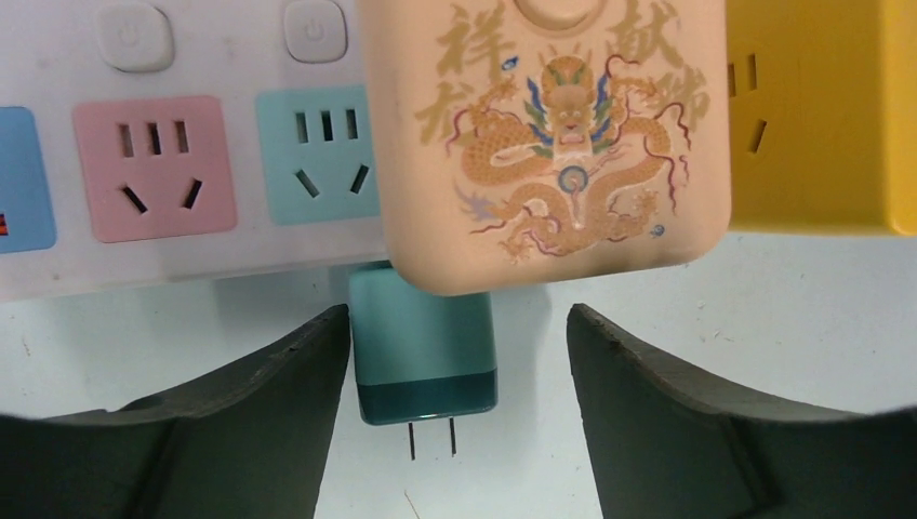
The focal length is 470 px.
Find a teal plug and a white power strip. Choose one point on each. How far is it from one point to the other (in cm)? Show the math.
Teal plug: pixel (423, 362), depth ≈ 13.2 cm
White power strip: pixel (227, 49), depth ≈ 11.4 cm
Offset across the image ≈ 9.4 cm
Depth offset = 13.2 - 11.4 = 1.8 cm
Straight-line distance = sqrt(offset across the image^2 + depth offset^2) = sqrt(9.4^2 + 1.8^2) = 9.6 cm
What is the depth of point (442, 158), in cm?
6.6
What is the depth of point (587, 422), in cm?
12.8
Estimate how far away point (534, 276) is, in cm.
7.1
